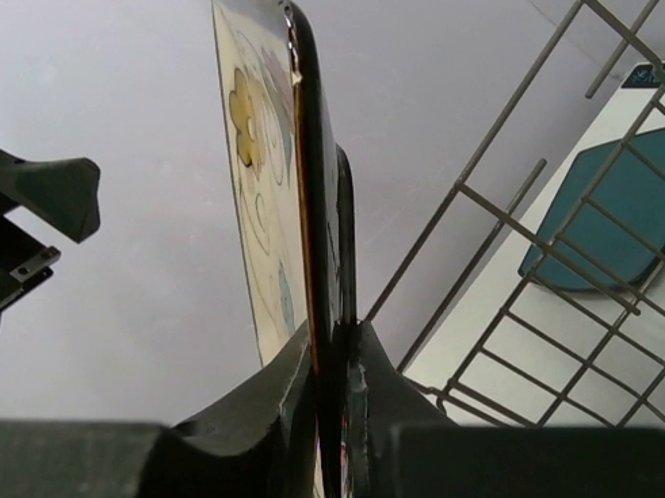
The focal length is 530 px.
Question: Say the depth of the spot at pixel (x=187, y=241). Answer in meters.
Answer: approximately 0.706 m

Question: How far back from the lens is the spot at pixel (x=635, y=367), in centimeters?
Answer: approximately 41.2 cm

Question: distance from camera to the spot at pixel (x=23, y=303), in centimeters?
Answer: approximately 70.6 cm

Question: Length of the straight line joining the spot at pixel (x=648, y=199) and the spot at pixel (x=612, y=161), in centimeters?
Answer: approximately 20.5 cm

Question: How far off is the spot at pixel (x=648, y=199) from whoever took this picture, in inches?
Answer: approximately 18.9 in

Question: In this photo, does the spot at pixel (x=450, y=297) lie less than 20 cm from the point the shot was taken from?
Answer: no

